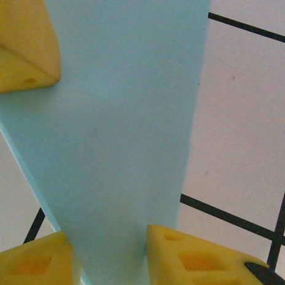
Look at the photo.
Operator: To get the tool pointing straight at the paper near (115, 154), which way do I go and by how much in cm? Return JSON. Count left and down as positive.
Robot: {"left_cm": -0.1, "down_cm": -2.1}
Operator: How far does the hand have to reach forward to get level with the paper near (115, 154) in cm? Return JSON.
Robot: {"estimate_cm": 3.1}
